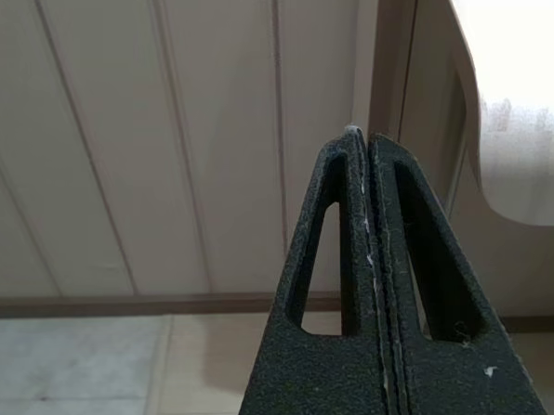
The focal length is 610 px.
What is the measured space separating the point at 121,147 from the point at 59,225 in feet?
0.697

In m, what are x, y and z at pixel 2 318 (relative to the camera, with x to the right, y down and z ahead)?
(-0.498, 0.202, 1.138)

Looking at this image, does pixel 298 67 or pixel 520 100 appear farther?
pixel 298 67

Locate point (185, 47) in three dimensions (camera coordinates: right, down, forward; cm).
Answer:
(-10.4, -18.3, 68.8)

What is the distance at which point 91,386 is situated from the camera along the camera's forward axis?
1051 mm

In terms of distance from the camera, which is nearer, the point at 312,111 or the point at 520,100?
the point at 520,100

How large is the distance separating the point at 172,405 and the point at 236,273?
240 mm

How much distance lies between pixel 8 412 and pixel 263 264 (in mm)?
479

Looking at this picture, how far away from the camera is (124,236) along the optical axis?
0.981m

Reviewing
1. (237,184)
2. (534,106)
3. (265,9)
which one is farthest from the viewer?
(237,184)

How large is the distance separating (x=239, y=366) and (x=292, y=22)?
2.058ft

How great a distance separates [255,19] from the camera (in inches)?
25.92

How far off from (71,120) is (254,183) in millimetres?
262

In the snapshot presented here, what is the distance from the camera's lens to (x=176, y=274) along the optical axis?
1071 millimetres

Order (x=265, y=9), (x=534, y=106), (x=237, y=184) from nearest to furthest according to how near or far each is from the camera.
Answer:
(x=534, y=106) < (x=265, y=9) < (x=237, y=184)

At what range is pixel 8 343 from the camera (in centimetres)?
111.0

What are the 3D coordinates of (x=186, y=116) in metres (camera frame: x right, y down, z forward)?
(-0.115, -0.116, 0.775)

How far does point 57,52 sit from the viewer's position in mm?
697

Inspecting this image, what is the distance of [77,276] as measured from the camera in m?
1.071

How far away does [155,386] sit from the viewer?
41.21 inches

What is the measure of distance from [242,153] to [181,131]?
3.48 inches

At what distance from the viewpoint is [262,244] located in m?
0.998
